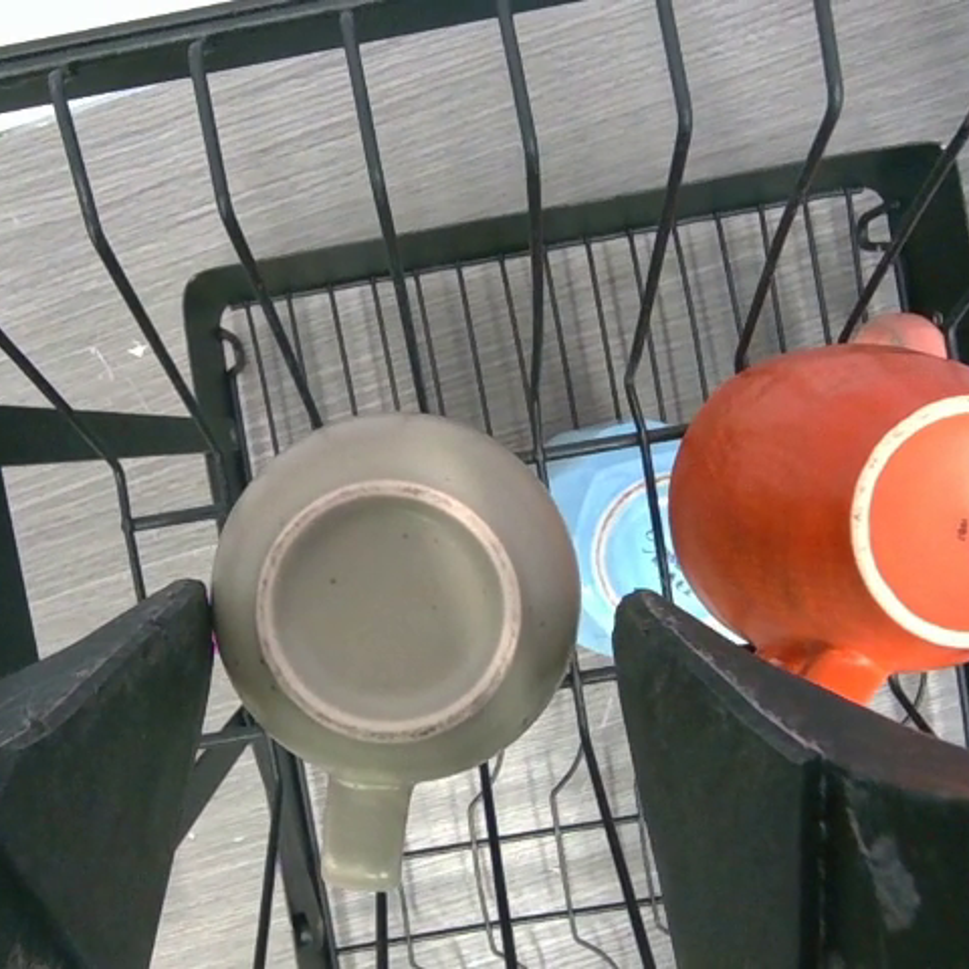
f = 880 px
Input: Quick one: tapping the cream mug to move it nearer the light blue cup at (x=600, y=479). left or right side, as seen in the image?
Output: left
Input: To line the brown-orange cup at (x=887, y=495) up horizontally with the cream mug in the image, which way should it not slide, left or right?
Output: right
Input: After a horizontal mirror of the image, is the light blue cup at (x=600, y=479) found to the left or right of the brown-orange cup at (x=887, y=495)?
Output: right
